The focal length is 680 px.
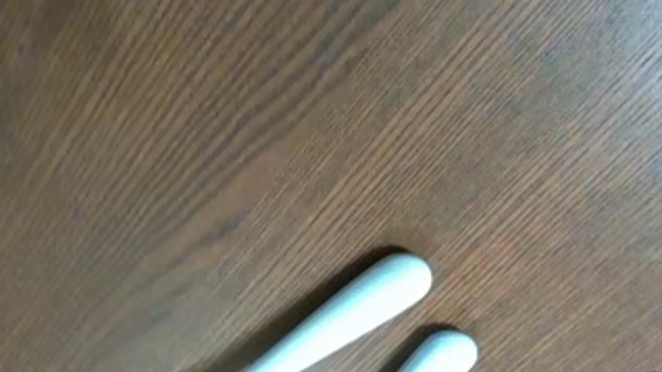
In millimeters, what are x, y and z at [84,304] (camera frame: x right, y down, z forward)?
(-98, 47, 262)

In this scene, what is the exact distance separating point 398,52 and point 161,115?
0.266 ft

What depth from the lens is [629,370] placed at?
0.912ft

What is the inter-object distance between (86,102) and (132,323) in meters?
0.094

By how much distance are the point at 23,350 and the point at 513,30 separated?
0.744 feet

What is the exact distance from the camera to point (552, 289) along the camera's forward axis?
0.849 feet

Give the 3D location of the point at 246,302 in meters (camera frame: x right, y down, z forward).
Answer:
(-0.033, 0.045, 0.261)

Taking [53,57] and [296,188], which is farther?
[296,188]

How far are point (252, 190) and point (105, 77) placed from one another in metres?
0.063

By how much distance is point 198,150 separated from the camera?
0.231 meters

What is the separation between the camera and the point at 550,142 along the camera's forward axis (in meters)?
0.230

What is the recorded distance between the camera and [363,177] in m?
0.236

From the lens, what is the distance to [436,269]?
0.835 feet

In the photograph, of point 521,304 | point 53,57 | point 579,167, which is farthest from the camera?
point 521,304

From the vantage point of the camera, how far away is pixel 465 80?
22.0cm

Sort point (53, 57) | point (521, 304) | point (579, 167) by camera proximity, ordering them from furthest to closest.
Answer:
point (521, 304), point (579, 167), point (53, 57)

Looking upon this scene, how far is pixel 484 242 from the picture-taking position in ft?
0.816

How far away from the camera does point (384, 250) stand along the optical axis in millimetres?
250

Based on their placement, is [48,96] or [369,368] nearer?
[48,96]

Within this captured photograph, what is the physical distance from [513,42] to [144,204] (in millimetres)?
137

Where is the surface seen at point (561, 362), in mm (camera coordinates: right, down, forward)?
(90, 70, 276)

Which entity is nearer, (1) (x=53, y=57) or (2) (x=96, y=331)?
(1) (x=53, y=57)

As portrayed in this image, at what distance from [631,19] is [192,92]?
139 mm
